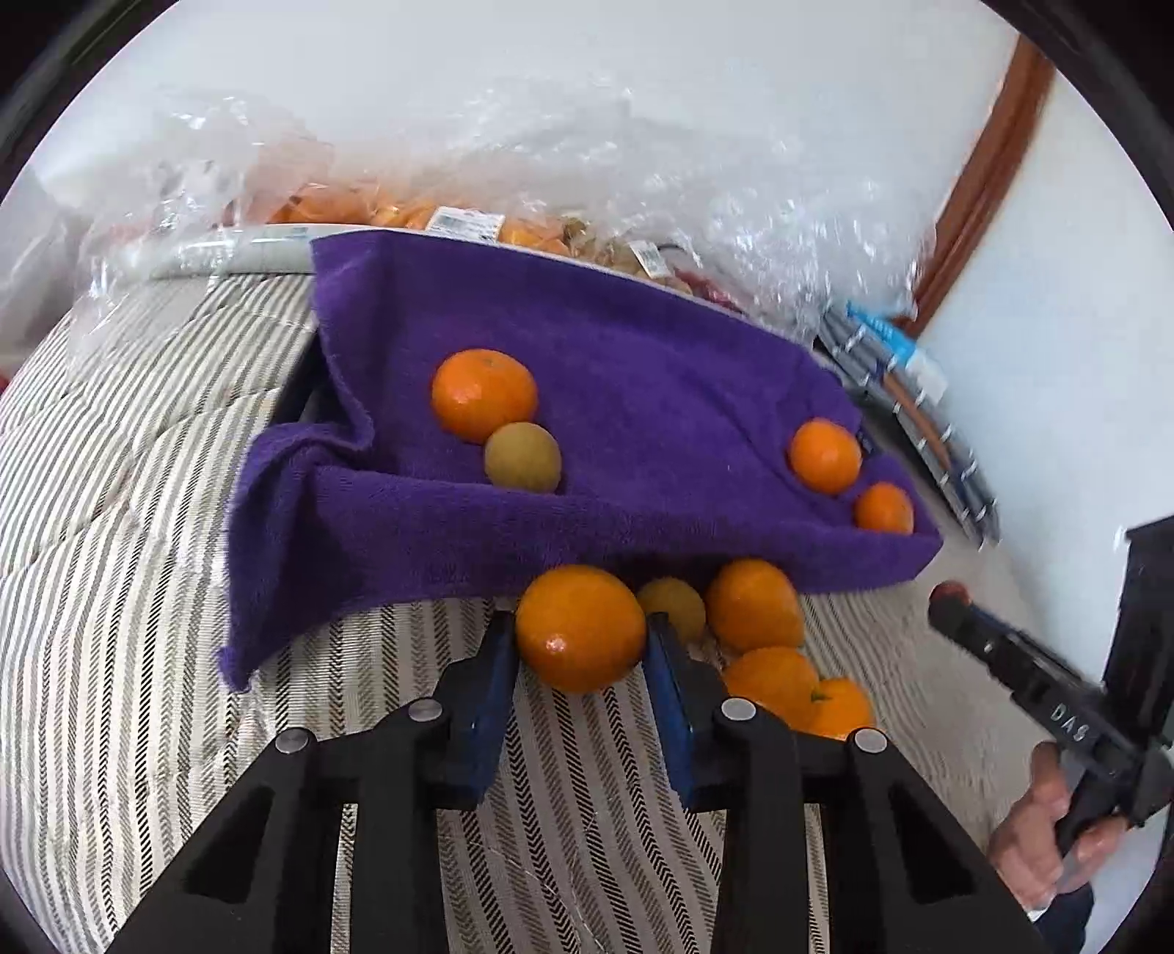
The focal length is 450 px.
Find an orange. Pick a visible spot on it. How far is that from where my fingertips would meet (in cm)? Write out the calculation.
Where the fingertips would meet: at (579, 626), depth: about 13.1 cm
Orange: at (580, 628), depth: about 10.6 cm
Ahead = object depth - fingertip depth = 10.6 - 13.1 = -2.5 cm
Right of the fingertips: about 0.0 cm
Down from the fingertips: about -0.6 cm
Total distance = sqrt(ahead^2 + right^2 + down^2) = sqrt((-2.5)^2 + 0.0^2 + (-0.6)^2) = 2.6 cm
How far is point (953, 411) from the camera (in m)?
0.49
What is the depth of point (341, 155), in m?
0.26
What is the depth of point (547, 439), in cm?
15.4
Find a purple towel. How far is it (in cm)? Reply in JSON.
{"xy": [646, 382], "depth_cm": 24.7}
